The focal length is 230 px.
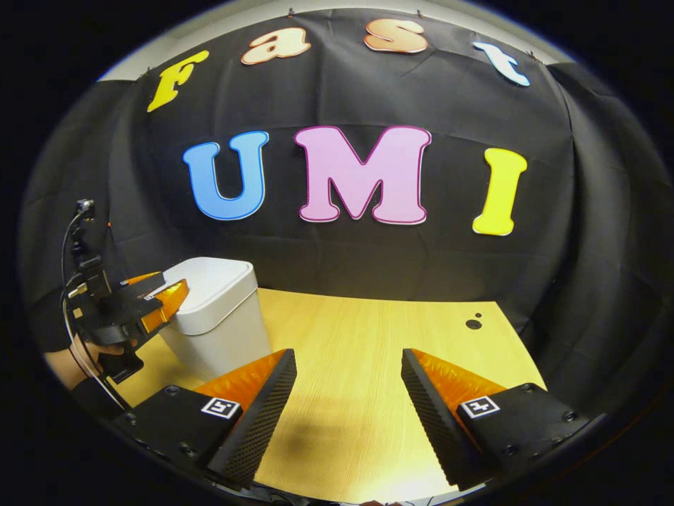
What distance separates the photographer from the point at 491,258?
605mm

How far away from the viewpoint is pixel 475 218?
0.551 metres

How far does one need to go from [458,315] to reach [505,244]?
0.318 m

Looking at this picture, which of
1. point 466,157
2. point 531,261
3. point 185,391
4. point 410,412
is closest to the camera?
point 185,391

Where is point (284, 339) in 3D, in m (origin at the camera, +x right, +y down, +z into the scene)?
(-0.148, 0.274, 0.569)

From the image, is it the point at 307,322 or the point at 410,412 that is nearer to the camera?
the point at 410,412

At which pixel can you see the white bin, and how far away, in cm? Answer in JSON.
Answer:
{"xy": [215, 315], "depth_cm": 29.0}

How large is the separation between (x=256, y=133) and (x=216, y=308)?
20.82 inches

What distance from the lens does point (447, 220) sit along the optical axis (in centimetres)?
57.1

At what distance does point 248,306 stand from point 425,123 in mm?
633

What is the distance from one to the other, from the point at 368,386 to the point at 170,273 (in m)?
0.502

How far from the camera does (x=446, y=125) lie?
0.440m

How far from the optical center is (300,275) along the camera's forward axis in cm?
75.9

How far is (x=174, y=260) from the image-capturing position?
74.1cm

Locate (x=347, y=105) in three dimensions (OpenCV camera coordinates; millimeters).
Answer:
(25, -433, 458)

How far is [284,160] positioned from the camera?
551 millimetres

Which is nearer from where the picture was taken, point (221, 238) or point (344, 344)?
point (344, 344)

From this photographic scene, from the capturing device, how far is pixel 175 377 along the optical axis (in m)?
0.372
